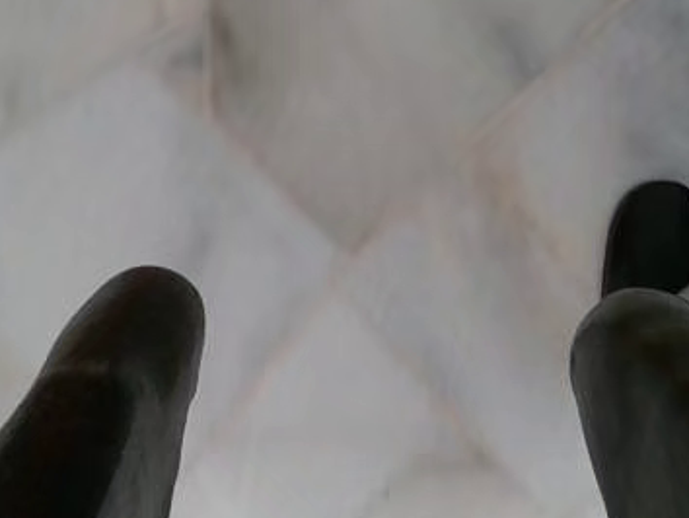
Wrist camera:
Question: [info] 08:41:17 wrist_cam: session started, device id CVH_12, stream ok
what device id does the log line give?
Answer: CVH_12

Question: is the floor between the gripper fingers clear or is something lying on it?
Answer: it looks clear, with nothing lying on it.

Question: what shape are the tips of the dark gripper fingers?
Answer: rounded, like blunt domes

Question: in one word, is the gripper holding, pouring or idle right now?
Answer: idle

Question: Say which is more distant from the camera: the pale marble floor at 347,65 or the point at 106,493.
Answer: pale marble floor at 347,65

